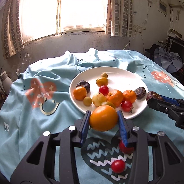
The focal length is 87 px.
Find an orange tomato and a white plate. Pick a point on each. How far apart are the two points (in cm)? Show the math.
Orange tomato: at (103, 120), depth ~ 9.6 cm
White plate: at (137, 113), depth ~ 19.4 cm
Offset across the image ~ 8.6 cm
Depth offset = 19.4 - 9.6 = 9.8 cm
Straight-line distance = sqrt(offset across the image**2 + depth offset**2) = sqrt(8.6**2 + 9.8**2) = 13.0 cm
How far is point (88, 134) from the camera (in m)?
0.175
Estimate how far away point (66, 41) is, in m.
0.815
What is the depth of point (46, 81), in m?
0.262
